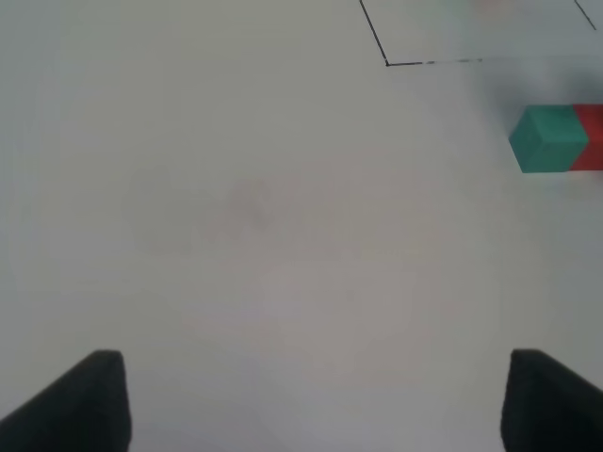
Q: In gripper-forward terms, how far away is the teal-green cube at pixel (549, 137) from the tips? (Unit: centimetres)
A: Roughly 34.2 cm
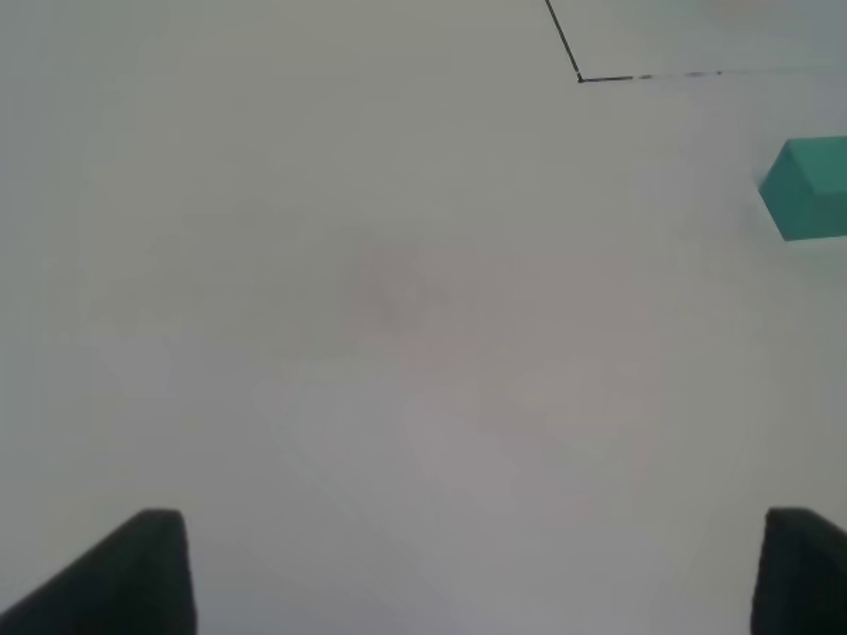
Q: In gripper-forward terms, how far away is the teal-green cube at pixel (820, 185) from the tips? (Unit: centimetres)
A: Roughly 34.4 cm
